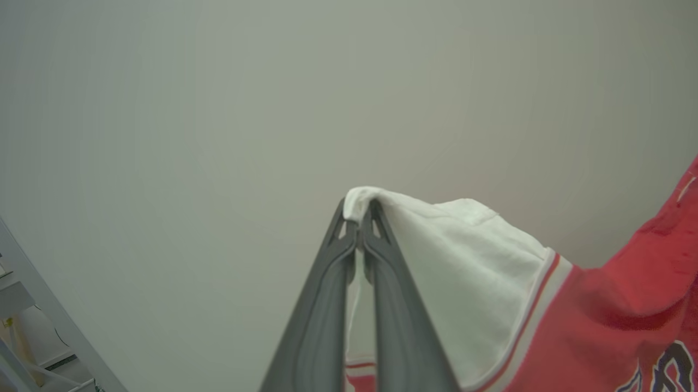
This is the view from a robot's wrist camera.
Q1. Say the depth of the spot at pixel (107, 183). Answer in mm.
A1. approximately 337 mm

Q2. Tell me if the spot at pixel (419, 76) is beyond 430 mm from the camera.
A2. no

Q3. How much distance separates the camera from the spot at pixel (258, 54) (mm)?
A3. approximately 311 mm

